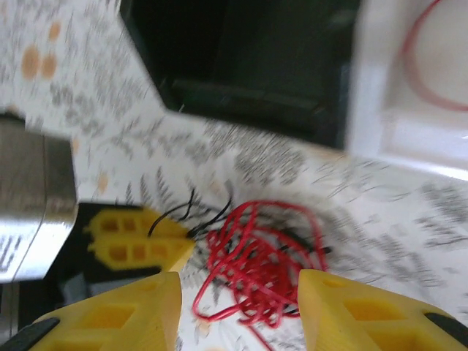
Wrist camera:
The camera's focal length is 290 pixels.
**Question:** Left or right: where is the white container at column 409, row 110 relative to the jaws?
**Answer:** right

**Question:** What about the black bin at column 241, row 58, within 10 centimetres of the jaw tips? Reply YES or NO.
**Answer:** NO

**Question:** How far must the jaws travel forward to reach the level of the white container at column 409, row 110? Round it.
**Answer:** roughly 0.08 metres

